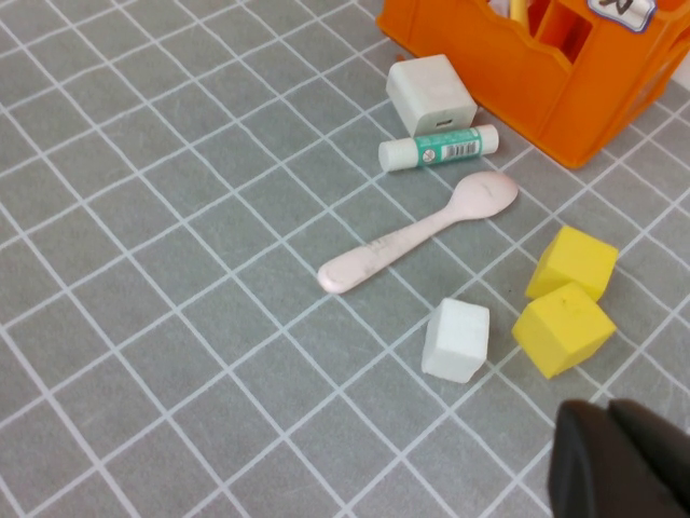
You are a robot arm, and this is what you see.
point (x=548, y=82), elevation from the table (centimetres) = 5.1
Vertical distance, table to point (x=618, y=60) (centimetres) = 9.3
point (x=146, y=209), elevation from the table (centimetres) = 0.0
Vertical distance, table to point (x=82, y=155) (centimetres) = 0.0
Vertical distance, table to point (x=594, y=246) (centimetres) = 3.7
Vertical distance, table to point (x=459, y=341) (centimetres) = 3.8
